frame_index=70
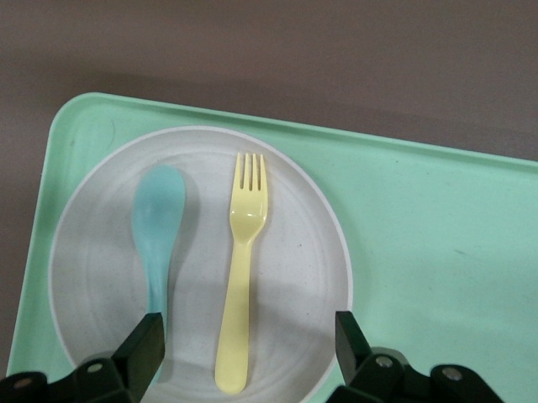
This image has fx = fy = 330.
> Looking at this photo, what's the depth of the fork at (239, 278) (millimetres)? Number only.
216
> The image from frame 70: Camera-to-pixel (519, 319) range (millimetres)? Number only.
200
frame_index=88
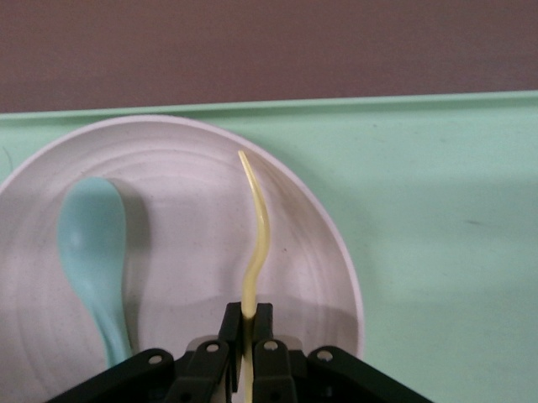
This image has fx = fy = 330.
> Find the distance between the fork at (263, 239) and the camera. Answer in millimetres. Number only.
164
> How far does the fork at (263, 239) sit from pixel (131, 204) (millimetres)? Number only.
74
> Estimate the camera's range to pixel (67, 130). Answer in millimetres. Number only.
175
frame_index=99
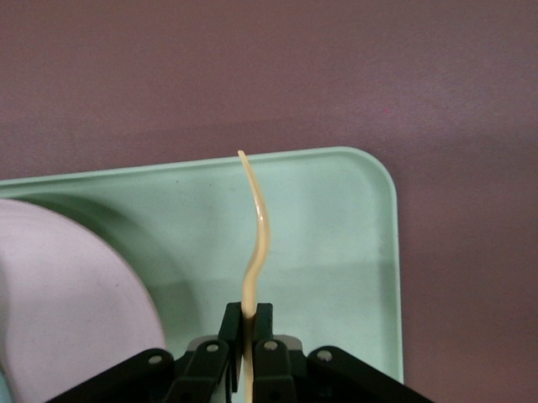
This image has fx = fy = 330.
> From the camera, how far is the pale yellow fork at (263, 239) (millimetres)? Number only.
168
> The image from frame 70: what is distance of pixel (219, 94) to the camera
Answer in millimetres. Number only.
230
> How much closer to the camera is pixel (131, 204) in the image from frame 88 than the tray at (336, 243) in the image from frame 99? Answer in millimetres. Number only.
31
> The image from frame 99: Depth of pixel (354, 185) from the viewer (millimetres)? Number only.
199
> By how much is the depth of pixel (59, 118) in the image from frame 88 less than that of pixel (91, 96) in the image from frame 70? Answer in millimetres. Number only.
59
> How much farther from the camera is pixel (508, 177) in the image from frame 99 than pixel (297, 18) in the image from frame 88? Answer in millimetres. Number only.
34
